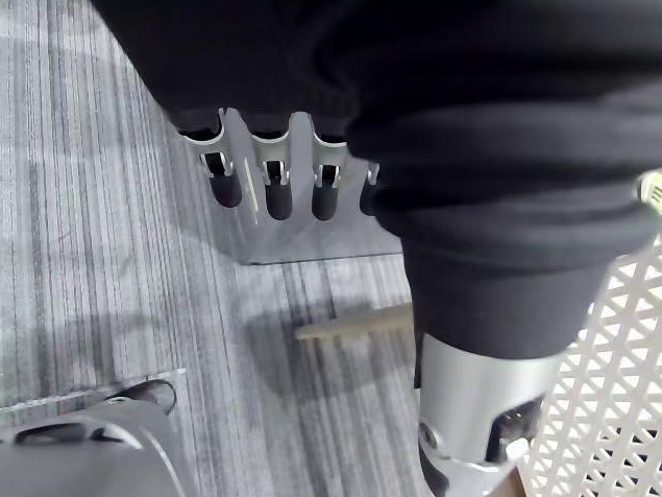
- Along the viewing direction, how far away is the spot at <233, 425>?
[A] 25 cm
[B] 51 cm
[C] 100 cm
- [B] 51 cm
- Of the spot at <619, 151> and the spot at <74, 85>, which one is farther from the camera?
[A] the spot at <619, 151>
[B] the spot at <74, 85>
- [B] the spot at <74, 85>
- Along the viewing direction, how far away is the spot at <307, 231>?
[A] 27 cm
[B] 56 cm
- [B] 56 cm
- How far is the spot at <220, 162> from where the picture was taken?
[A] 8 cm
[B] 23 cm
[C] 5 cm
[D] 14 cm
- [D] 14 cm
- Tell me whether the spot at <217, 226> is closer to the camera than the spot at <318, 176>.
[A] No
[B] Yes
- [A] No
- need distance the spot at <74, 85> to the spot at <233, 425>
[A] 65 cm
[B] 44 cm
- [A] 65 cm
